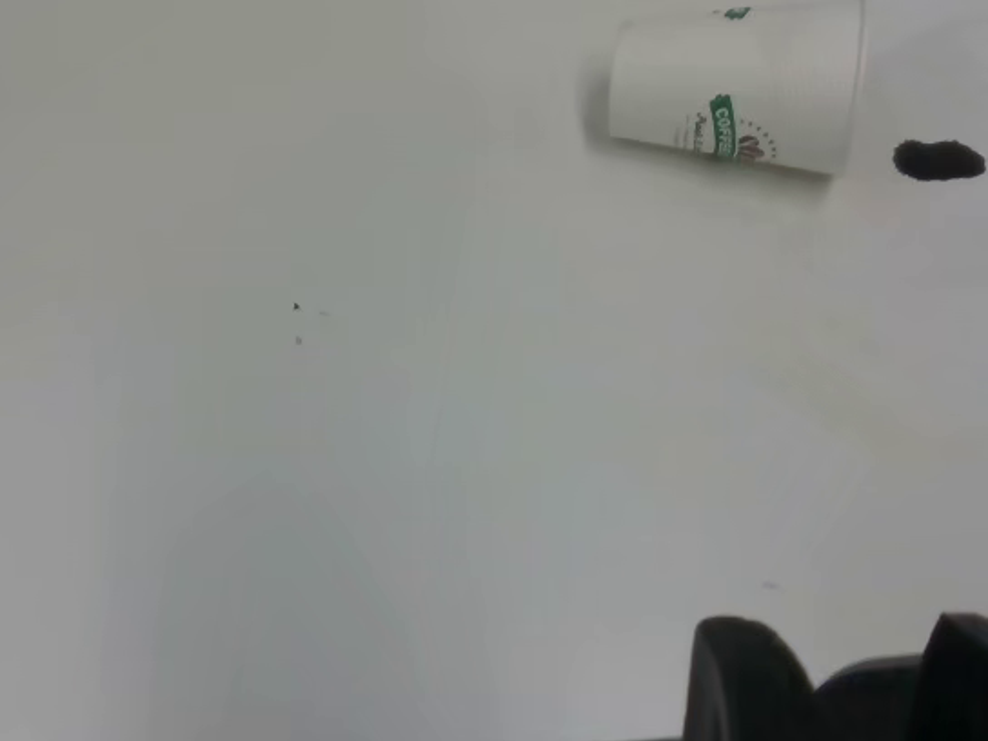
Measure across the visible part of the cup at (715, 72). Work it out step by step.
Physical span: about 11.9 cm
Endpoints: (612, 62), (858, 87)
Span in the image = sqrt((858 - 612)^2 + (87 - 62)^2) = 247 px
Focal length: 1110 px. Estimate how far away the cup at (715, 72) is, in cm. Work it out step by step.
Depth = focal length * physical span / span in the image = 1110 * 11.9 / 247 = 53.5 cm
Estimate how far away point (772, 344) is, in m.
0.55
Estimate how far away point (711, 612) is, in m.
0.48
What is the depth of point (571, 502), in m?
0.51
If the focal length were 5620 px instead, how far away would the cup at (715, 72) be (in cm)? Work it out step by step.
Depth = focal length * physical span / span in the image = 5620 * 11.9 / 247 = 270.8 cm
